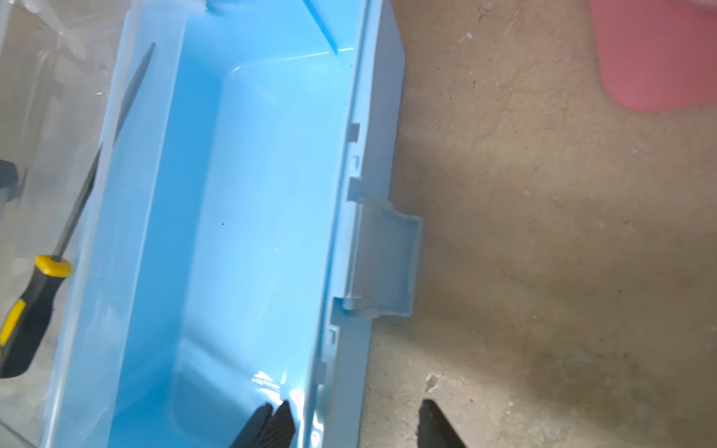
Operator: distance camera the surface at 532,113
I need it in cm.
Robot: approx. 16.8 cm
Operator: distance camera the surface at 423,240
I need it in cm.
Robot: approx. 17.4 cm
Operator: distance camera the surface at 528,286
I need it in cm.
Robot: approx. 15.5 cm
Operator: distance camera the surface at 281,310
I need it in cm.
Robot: approx. 18.0 cm
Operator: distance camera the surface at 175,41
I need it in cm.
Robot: approx. 14.7 cm
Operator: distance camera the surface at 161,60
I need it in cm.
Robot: approx. 14.3 cm
